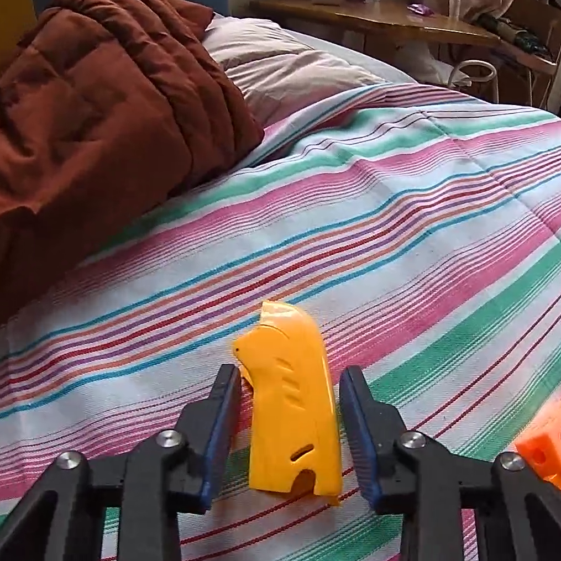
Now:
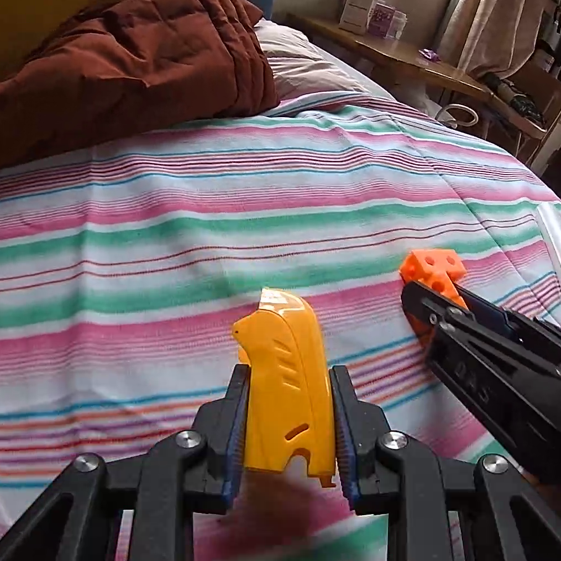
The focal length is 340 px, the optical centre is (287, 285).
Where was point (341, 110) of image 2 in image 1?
[353, 120]
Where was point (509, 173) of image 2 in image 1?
out of view
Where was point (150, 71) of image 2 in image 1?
[44, 172]
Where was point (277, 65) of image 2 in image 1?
[248, 75]
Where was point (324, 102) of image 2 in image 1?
[327, 116]
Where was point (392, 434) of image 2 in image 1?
on the gripper
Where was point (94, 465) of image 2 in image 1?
on the gripper
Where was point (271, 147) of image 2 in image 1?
[264, 245]
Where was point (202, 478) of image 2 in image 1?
on the gripper
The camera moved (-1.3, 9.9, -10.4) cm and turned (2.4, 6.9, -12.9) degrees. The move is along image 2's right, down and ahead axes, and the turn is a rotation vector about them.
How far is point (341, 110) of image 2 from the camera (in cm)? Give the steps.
Same point in image 1: (353, 120)
Lens distortion: too large to triangulate
Estimated depth ≈ 37.1 cm
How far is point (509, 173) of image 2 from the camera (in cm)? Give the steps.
Same point in image 1: out of view, so can't triangulate
Estimated depth ≈ 41.4 cm
